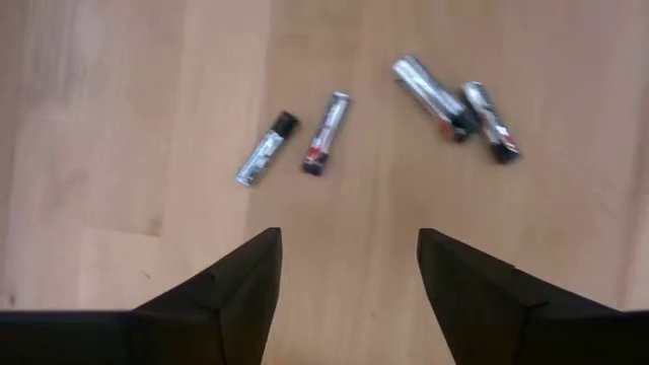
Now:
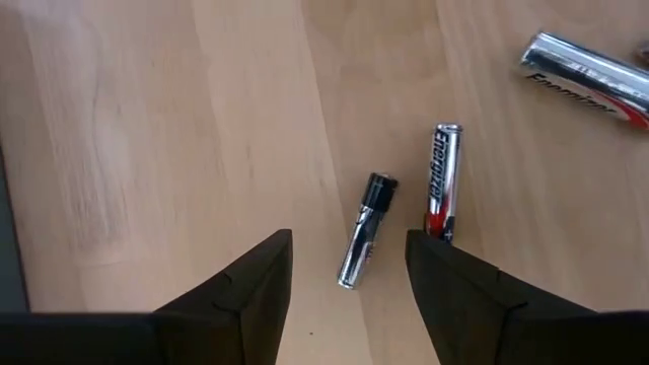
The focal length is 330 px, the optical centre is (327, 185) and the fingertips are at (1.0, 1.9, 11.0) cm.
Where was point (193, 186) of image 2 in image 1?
[147, 79]
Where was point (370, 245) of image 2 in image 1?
[269, 159]
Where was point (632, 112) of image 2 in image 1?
[444, 121]
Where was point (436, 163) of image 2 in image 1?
[325, 115]
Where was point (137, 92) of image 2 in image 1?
out of view
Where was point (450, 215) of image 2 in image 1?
[325, 152]
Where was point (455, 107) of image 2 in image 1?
[353, 85]
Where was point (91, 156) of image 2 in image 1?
[65, 28]
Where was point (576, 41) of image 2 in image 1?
[430, 68]
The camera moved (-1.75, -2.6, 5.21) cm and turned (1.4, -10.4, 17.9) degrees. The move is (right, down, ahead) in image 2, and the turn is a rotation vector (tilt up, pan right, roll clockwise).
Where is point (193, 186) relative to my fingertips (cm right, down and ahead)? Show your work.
Match in image 1: (147, 79)
Lens distortion: small
Without the rotation = (147, 79) rotated by (-1.4, 10.4, -17.9) degrees = (198, 142)
Parallax in y = 142 − 186 = -44 px
Pixels from centre = 142 − 185 = -43 px
Depth = (focal length × move down − pixels from centre × move ahead) / parallax = (330 × (-2.6) − (-43) × 5.21) / (-44) = (-858 − (-224.03)) / (-44) = -633.97 / (-44) = 14.4 cm
Right of the camera = (x − centre x) × depth / focal length = (193 − 327) × 14.4 / 330 = -5.8 cm
Down from the camera = (y − centre y) × depth / focal length = (186 − 185) × 14.4 / 330 = 0.0 cm
Offset = (right, down, depth) − fingertips = (-5.8, 0.0, 14.4) − (1.0, 1.9, 11.0) = (-6.8, -1.9, 3.4) cm
Between the fingers? no
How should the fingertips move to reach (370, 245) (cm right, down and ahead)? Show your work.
Match in image 1: (269, 159)
Lens distortion: small
Without the rotation = (269, 159) rotated by (-1.4, 10.4, -17.9) degrees = (325, 177)
Parallax in y = 177 − 245 = -68 px
Pixels from centre = 177 − 185 = -8 px
Depth = (focal length × move down − pixels from centre × move ahead) / parallax = (330 × (-2.6) − (-8) × 5.21) / (-68) = (-858 − (-41.68)) / (-68) = -816.32 / (-68) = 12.0 cm
Right of the camera = (x − centre x) × depth / focal length = (370 − 327) × 12.0 / 330 = 1.6 cm
Down from the camera = (y − centre y) × depth / focal length = (245 − 185) × 12.0 / 330 = 2.2 cm
Offset = (right, down, depth) − fingertips = (1.6, 2.2, 12.0) − (1.0, 1.9, 11.0) = (0.6, 0.3, 1.0) cm
Between the fingers? maybe
